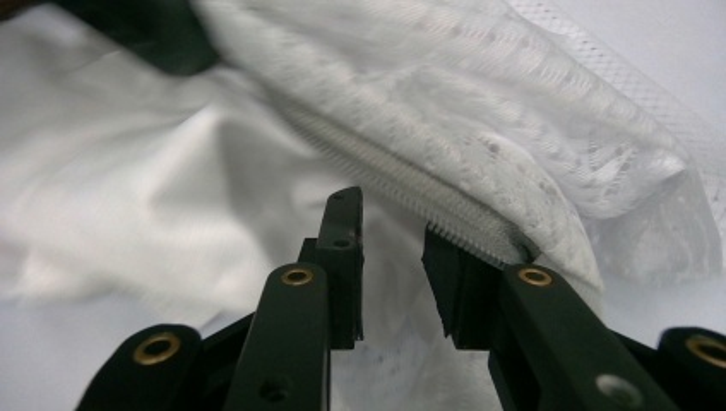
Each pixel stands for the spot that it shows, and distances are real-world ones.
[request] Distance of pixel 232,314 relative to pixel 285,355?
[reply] roughly 11 cm
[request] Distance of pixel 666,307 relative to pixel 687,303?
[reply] roughly 1 cm
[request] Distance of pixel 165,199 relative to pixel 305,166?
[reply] roughly 6 cm
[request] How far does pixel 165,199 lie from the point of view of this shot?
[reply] roughly 15 cm
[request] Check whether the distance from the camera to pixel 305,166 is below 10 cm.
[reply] no
